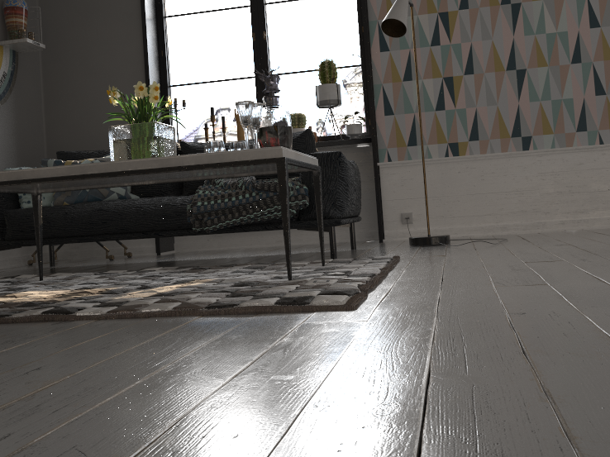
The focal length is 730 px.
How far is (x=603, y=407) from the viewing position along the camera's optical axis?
0.92 m

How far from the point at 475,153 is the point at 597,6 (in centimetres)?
135

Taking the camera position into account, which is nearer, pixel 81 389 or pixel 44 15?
pixel 81 389

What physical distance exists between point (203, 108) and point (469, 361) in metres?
37.8

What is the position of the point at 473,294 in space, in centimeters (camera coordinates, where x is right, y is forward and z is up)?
(47, 207, -18)

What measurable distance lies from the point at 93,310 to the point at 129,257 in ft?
12.3

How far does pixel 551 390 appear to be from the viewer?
101 cm

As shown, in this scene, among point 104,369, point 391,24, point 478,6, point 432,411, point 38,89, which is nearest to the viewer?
point 432,411

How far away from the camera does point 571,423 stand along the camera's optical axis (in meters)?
0.86

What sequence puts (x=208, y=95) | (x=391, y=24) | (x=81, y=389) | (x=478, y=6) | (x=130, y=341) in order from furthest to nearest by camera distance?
(x=208, y=95) > (x=478, y=6) > (x=391, y=24) > (x=130, y=341) > (x=81, y=389)

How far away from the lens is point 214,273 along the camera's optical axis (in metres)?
3.34

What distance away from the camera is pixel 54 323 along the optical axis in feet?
6.76

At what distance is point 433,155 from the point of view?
5.44 metres

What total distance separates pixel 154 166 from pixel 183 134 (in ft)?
119

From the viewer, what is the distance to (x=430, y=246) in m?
4.52

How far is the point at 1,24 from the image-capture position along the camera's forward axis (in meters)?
5.53

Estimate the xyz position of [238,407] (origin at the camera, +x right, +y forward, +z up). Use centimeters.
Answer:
(-9, 102, -25)

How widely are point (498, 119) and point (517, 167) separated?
1.24 feet

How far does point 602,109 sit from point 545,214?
85 centimetres

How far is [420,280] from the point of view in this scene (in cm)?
251

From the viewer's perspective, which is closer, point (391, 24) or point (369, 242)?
point (391, 24)

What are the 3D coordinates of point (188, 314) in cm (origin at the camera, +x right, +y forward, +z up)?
(-32, 202, -23)

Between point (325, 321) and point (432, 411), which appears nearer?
point (432, 411)
